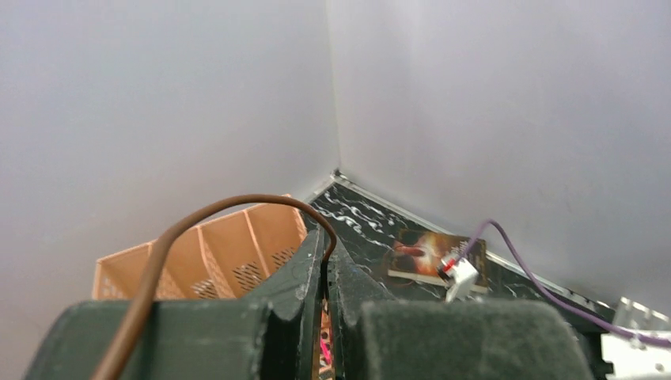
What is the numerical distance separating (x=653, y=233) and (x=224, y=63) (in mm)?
818

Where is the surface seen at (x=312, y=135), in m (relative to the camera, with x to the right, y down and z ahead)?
(-0.046, -0.156, 0.933)

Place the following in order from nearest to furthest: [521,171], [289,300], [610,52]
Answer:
[289,300] → [610,52] → [521,171]

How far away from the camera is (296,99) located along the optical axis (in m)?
0.838

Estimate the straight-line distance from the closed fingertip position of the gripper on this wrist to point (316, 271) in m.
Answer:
0.050

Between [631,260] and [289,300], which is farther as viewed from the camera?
[631,260]

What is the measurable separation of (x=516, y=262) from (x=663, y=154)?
1.180ft

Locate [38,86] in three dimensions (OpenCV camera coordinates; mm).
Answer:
(-410, -150, 476)

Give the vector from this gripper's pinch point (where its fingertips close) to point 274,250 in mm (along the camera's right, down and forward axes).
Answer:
(-106, 96, 532)

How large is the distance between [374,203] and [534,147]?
43.6 centimetres

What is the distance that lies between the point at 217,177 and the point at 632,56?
2.421 ft

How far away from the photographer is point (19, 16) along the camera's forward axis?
0.436m

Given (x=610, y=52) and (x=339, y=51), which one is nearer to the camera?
(x=610, y=52)

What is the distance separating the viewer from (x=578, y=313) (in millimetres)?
668

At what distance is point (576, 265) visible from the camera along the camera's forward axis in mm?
695

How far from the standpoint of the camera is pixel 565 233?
0.670 m

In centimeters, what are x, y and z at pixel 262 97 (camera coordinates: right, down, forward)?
(-14.9, -21.3, 76.4)

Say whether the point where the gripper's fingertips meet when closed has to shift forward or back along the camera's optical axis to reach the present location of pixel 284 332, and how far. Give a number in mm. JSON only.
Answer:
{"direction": "back", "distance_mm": 105}

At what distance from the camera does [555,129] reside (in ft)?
1.877

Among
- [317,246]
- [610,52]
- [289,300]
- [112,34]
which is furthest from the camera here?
[112,34]

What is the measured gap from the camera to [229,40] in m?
0.657

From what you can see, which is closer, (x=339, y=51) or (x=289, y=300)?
(x=289, y=300)

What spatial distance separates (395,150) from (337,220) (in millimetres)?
239

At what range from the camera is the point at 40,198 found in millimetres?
527

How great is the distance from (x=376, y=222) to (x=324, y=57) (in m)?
0.441

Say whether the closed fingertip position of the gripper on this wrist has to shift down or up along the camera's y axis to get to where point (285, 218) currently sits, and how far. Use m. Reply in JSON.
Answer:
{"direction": "down", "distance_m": 0.030}

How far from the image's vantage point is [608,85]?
490mm
